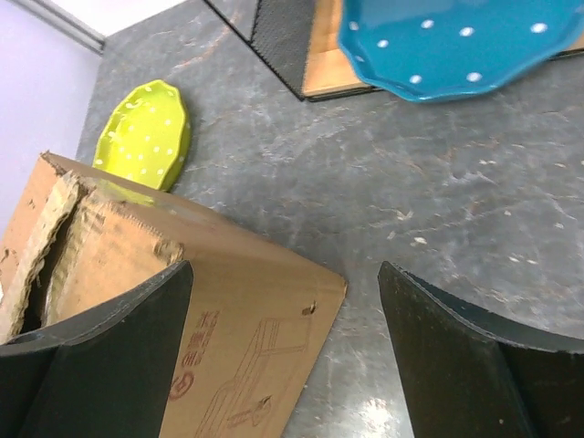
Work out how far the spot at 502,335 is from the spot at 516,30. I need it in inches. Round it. 10 inches
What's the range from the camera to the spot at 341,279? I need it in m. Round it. 0.30 meters
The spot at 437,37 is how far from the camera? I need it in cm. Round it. 28 centimeters
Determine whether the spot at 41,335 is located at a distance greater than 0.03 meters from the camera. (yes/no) yes
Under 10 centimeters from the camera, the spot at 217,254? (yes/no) no
